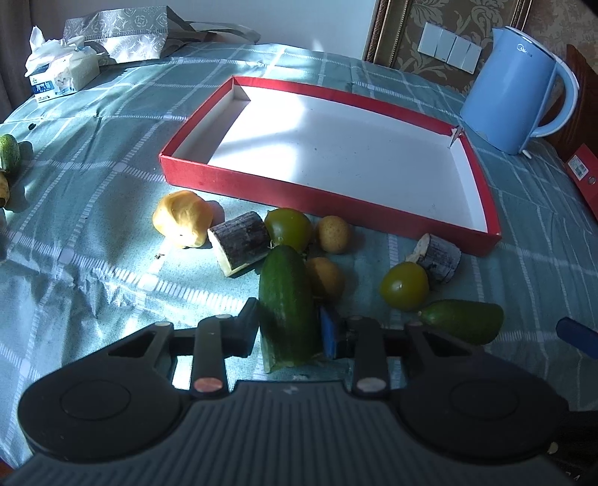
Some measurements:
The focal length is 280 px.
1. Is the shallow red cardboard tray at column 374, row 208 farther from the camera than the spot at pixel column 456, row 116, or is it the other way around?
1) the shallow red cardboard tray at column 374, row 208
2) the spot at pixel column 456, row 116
2
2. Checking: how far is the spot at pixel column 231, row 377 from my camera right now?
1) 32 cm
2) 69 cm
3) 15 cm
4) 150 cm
3
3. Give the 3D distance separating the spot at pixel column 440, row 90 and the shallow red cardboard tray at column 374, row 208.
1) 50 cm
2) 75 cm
1
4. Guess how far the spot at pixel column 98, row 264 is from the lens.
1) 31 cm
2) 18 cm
2
